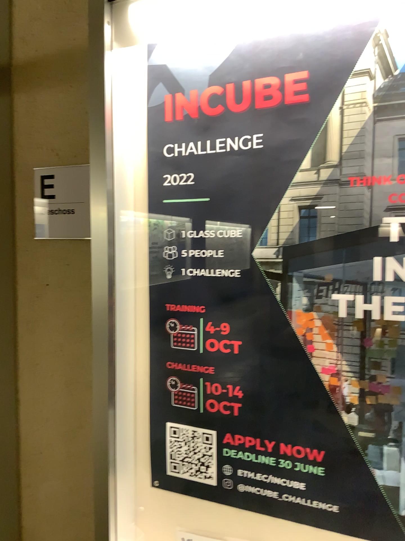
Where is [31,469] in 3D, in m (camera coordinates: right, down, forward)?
(-0.54, 0.65, 1.43)

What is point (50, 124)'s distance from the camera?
4.38 ft

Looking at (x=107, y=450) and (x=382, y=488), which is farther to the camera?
(x=107, y=450)

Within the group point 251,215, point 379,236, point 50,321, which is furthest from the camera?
point 50,321

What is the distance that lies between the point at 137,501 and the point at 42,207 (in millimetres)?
882

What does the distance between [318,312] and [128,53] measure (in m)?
0.80

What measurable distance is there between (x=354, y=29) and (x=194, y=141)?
423 mm

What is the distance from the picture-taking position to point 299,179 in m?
1.00

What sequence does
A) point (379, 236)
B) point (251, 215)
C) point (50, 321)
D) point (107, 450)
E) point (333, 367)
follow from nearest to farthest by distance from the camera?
point (379, 236)
point (333, 367)
point (251, 215)
point (107, 450)
point (50, 321)

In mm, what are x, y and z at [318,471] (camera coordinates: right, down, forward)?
(265, 467, 1021)

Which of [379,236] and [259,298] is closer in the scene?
[379,236]

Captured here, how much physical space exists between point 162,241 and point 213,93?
38cm

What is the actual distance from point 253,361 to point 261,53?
71cm

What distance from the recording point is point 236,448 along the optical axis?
1.11 metres

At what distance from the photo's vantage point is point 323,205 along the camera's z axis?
0.99 m

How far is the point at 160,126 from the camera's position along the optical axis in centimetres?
115

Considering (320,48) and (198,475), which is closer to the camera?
(320,48)

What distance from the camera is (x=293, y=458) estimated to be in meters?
1.05

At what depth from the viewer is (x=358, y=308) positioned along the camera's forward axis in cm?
97

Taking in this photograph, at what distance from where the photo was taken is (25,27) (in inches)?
53.5

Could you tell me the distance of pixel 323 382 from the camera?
101 centimetres

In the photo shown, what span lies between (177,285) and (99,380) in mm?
304

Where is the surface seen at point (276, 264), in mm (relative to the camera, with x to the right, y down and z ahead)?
(172, -1, 1039)
